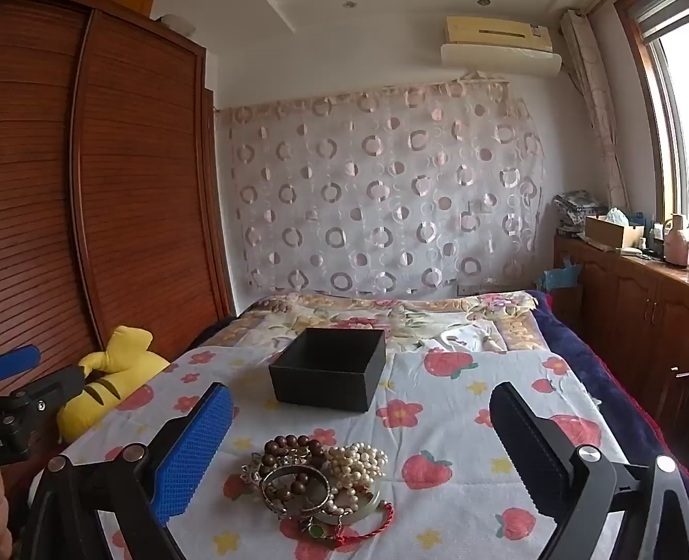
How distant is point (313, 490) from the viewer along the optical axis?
0.24m

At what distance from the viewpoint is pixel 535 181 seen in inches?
72.98

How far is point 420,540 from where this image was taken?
0.18 m

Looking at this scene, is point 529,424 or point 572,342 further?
point 572,342

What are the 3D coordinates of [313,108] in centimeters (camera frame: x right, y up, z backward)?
(-23.4, 124.4, -205.9)

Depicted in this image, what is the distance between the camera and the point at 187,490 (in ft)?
0.23

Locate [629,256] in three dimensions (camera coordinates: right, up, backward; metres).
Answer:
(1.403, 0.143, -1.099)

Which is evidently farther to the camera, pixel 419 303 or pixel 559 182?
pixel 559 182

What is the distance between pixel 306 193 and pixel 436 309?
131.8 centimetres

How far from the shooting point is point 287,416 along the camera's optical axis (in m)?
0.37

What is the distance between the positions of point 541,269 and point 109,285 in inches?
98.10

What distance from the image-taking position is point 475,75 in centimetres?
177.5

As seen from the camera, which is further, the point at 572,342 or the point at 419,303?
the point at 419,303

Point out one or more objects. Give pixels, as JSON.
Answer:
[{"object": "red cord bracelet", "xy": [381, 520]}, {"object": "wooden cabinet", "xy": [672, 301]}, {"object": "pearl string", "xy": [358, 458]}]

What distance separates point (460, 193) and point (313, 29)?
5.676 ft

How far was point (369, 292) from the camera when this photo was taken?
7.595ft

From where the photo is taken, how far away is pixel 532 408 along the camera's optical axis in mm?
314

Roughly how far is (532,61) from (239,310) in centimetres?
297.5
